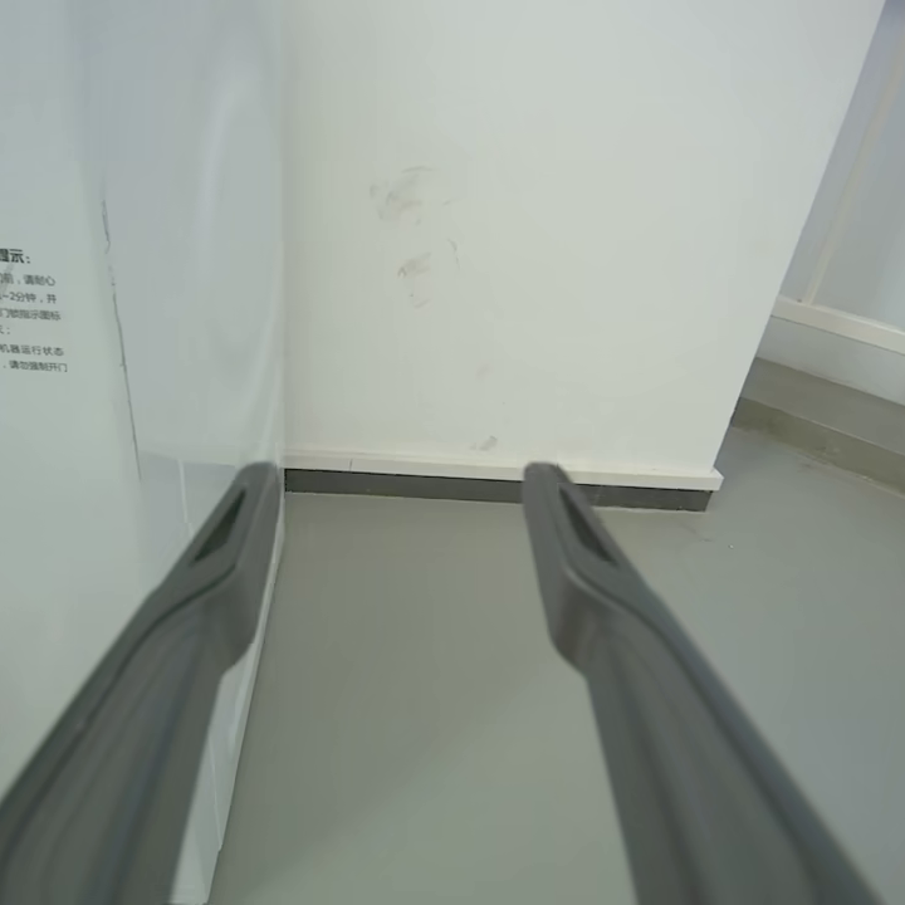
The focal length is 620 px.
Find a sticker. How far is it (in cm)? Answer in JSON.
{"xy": [19, 293], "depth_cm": 22.5}
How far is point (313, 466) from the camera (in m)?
0.98
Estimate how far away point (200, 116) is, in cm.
33.1
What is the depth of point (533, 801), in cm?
59.2
